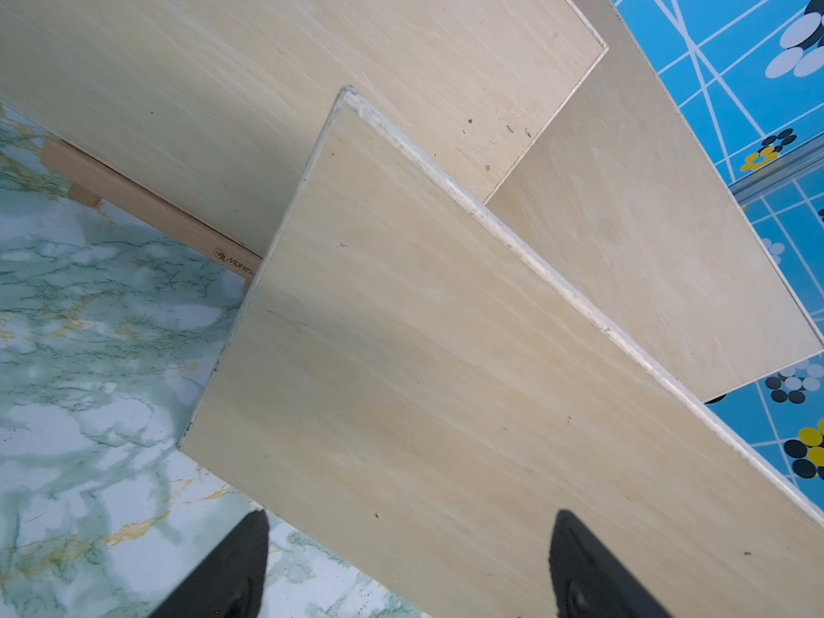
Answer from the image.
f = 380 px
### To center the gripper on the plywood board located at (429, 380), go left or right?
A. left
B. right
B.

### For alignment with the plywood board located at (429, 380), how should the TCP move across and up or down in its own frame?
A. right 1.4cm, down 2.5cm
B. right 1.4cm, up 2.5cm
A.

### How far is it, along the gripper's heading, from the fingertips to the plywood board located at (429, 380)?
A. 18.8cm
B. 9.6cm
B.

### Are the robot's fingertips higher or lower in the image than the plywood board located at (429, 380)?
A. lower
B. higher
A.

